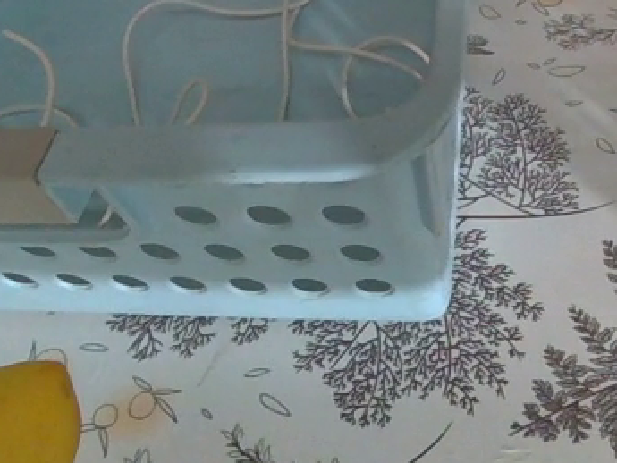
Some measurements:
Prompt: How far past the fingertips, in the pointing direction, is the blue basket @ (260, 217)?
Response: 4.1 cm.

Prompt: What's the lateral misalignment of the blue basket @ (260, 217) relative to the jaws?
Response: 3.0 cm left.

